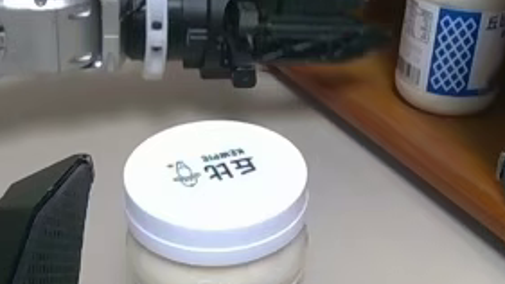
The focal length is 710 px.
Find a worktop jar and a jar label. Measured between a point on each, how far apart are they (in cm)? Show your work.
Worktop jar: pixel (214, 187), depth ~ 19.7 cm
Jar label: pixel (453, 49), depth ~ 32.4 cm
Offset in the image plane ~ 11.8 cm
Depth offset = 32.4 - 19.7 = 12.7 cm
Straight-line distance = sqrt(offset in the image plane**2 + depth offset**2) = sqrt(11.8**2 + 12.7**2) = 17.3 cm
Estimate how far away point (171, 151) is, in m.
0.21
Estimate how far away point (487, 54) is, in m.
0.33
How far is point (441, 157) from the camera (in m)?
0.30
